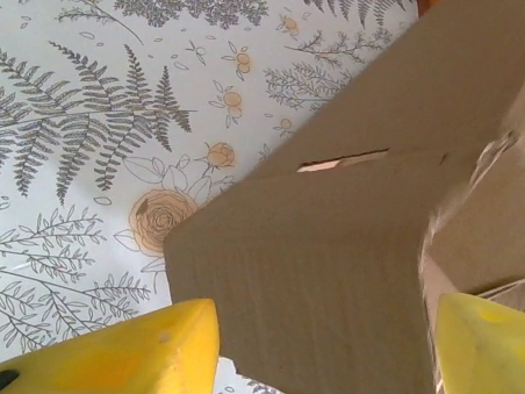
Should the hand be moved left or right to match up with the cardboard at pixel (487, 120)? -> Right, as far as I can tell.
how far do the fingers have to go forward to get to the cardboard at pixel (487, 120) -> About 7.4 cm.
